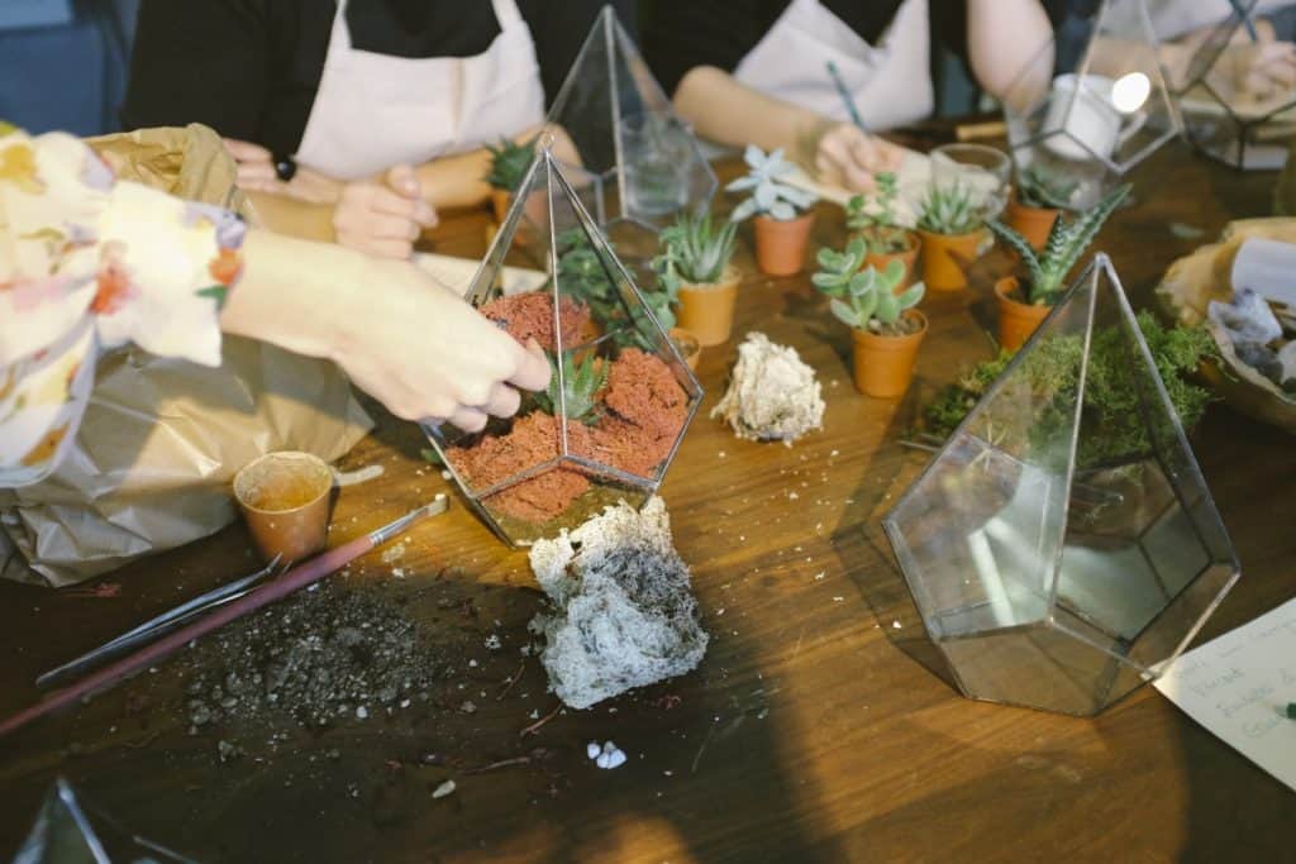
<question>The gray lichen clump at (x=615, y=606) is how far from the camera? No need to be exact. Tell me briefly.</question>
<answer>The gray lichen clump at (x=615, y=606) sits 72 cm from the camera.</answer>
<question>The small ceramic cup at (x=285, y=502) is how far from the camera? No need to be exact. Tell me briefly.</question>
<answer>The small ceramic cup at (x=285, y=502) sits 80 cm from the camera.</answer>
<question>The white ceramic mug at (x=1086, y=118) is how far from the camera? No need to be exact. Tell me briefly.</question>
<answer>The white ceramic mug at (x=1086, y=118) sits 112 cm from the camera.</answer>
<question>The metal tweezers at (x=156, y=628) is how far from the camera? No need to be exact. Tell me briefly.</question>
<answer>The metal tweezers at (x=156, y=628) sits 74 cm from the camera.</answer>
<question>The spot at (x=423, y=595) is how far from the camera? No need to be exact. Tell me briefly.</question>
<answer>The spot at (x=423, y=595) sits 77 cm from the camera.</answer>
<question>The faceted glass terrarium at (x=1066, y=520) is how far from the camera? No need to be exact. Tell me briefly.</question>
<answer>The faceted glass terrarium at (x=1066, y=520) sits 71 cm from the camera.</answer>
